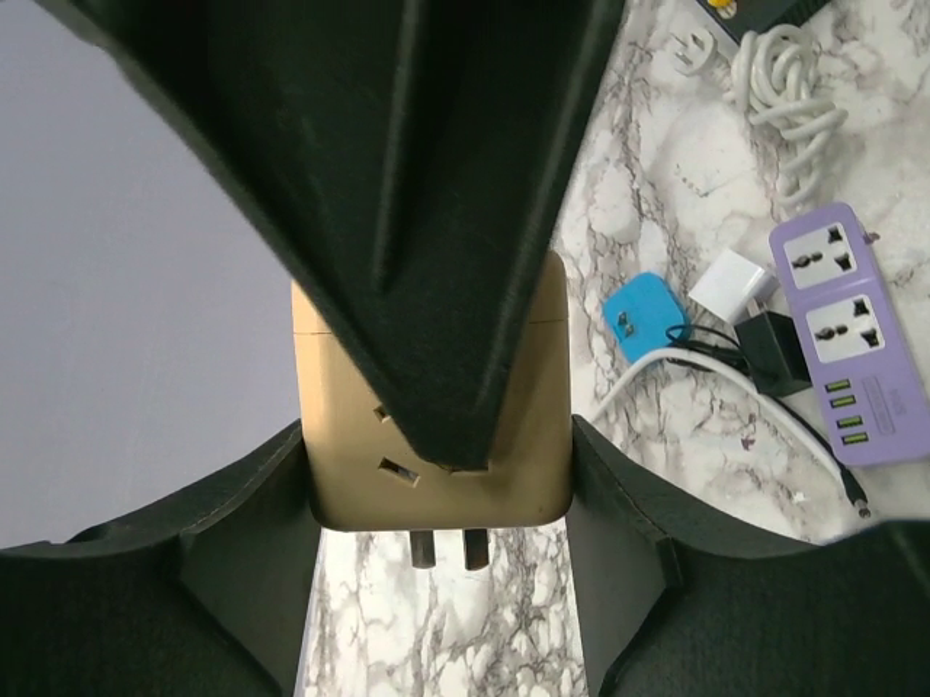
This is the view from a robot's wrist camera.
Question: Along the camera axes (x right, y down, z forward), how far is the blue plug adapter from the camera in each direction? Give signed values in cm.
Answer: [13.6, -3.7, 44.2]

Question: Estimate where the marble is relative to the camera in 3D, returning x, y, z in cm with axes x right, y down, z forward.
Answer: [16.7, -14.3, 46.6]

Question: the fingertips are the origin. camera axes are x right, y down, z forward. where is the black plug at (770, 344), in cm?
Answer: [19.5, -2.6, 20.5]

